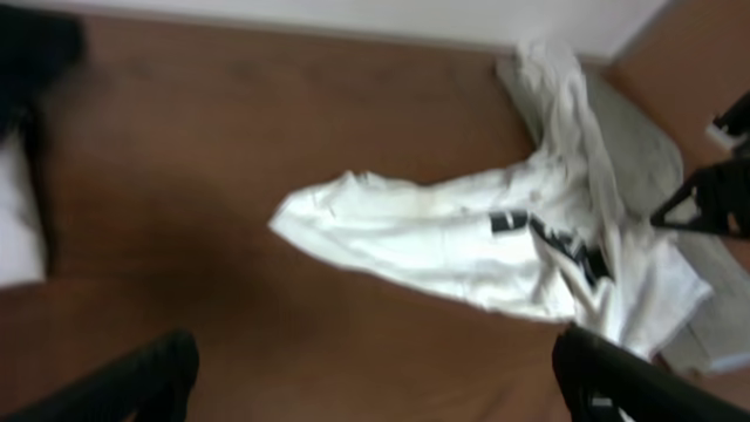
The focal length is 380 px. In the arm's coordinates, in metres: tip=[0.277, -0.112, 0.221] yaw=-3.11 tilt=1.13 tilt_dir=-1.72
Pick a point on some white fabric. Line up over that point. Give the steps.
White fabric: pixel (21, 242)
Going straight down, the gripper lands: below the image
Gap right in the image ≈ -0.175 m
Gap up in the image ≈ 0.098 m
Image right, in the arm's axes = (cos(yaw), sin(yaw)) = (cos(-3.11), sin(-3.11)) = (-1.000, -0.032)
Image up, in the arm's axes = (-sin(yaw), cos(yaw)) = (0.032, -1.000)
Move = gap right × image right + gap up × image up = -0.175 × (-1.000, -0.032) + 0.098 × (0.032, -1.000) = (0.178, -0.092) m
Target = tip + move = (0.277, -0.112) + (0.178, -0.092) = (0.455, -0.204) m
Distance to move = √(0.178² + (-0.092)²) = 0.200 m
Lined up before moving (within 0.02 m)? 0.200 ≥ 0.02, so no
